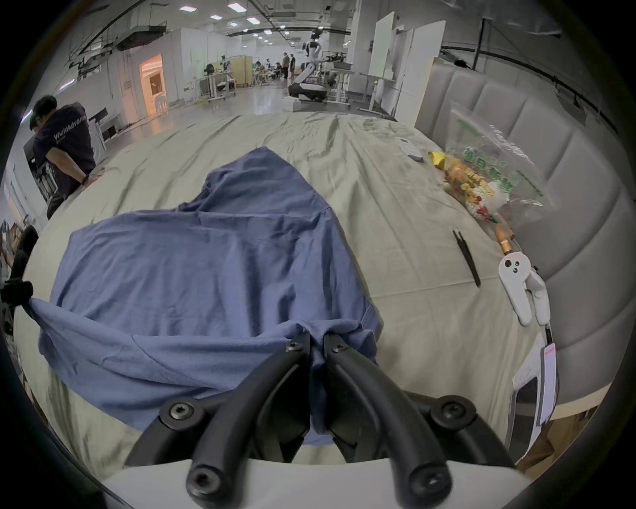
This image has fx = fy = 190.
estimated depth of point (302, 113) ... 60.4 centimetres
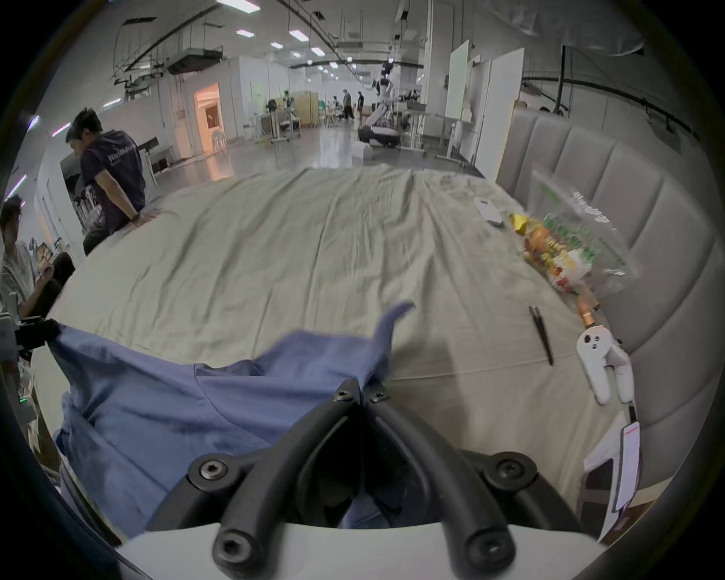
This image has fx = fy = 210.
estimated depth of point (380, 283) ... 31.6 centimetres
